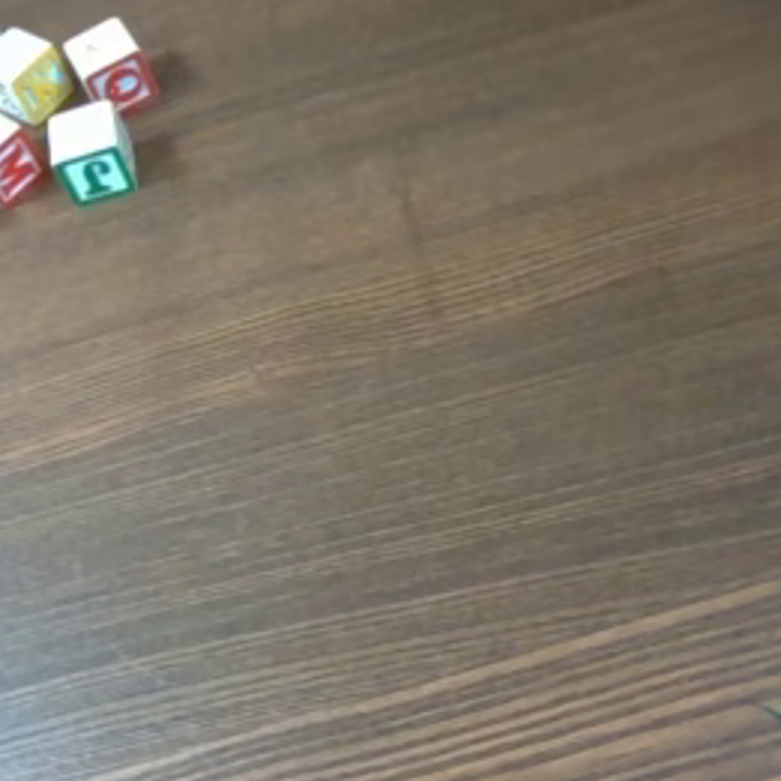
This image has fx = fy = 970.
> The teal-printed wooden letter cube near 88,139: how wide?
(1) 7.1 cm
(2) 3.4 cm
(2)
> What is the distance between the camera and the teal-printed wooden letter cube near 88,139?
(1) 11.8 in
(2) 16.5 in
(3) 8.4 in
(2)
